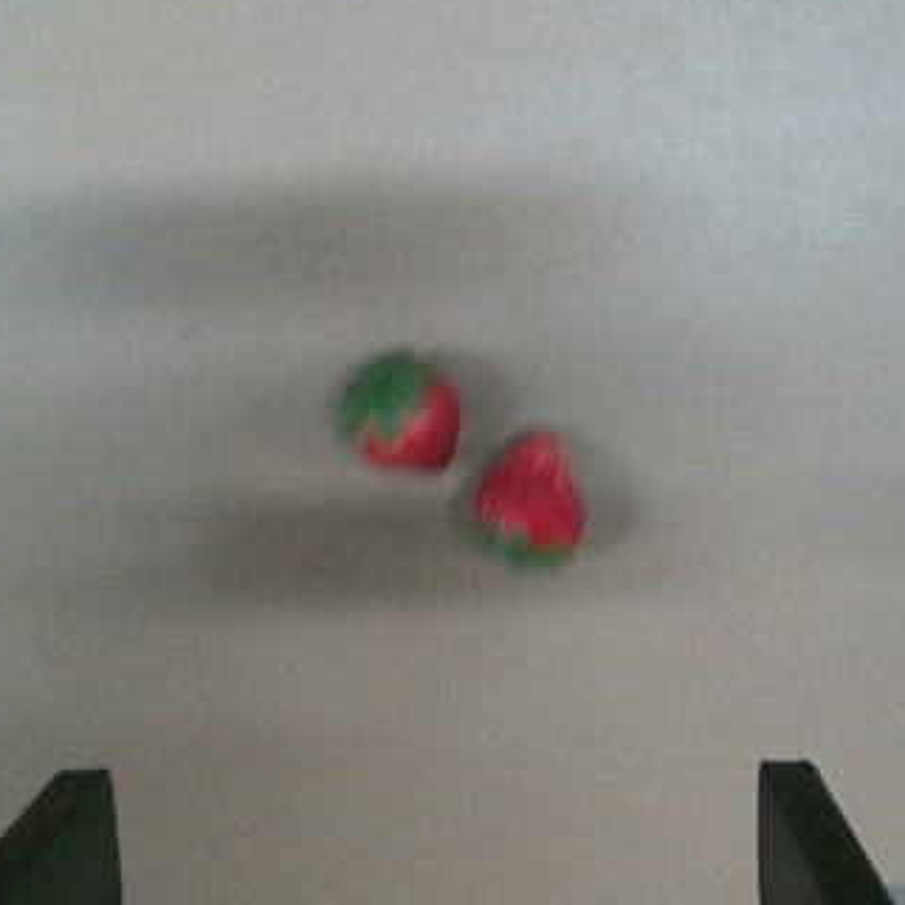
the strawberry at pixel column 401, row 401 real width	3.1 centimeters
the strawberry at pixel column 401, row 401 camera range	28.3 centimeters
